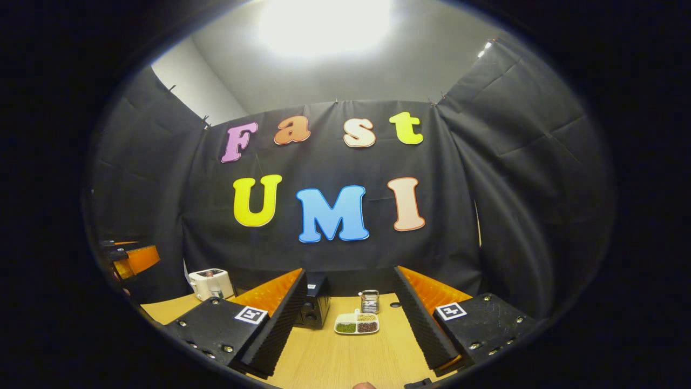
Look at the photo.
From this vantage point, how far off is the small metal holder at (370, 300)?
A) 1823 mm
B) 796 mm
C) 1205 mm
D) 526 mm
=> D)
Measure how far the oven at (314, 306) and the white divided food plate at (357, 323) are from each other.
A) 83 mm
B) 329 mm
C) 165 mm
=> C)
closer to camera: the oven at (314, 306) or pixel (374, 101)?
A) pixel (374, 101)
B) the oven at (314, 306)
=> B)
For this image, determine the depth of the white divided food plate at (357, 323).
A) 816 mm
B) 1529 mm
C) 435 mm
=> C)
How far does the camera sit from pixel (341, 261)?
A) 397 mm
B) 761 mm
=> B)
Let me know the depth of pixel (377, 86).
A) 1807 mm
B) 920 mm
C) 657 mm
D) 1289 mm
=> A)
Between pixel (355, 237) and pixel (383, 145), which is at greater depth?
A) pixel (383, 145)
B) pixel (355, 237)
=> A)
